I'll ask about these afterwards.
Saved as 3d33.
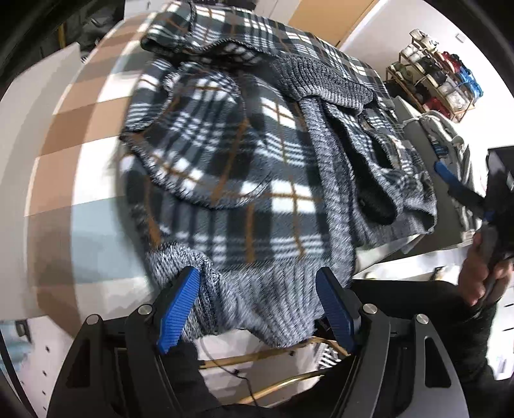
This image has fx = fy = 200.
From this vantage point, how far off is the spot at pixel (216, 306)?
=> 0.109 m
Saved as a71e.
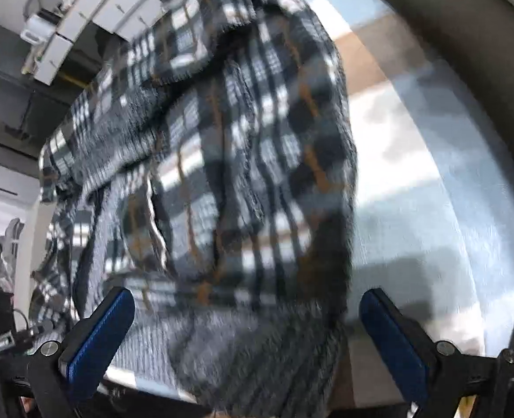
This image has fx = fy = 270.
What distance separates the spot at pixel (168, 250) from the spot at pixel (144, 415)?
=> 0.458 m
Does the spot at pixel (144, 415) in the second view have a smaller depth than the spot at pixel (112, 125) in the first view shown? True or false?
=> false
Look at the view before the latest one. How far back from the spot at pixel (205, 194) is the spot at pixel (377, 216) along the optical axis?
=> 0.057 m
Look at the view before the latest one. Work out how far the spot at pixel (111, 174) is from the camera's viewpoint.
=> 0.121 m
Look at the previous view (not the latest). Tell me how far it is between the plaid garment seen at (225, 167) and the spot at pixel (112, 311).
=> 0.121 m
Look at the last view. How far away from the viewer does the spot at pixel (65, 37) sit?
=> 1.018 m
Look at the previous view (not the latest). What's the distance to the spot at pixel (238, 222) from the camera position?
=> 0.126 m
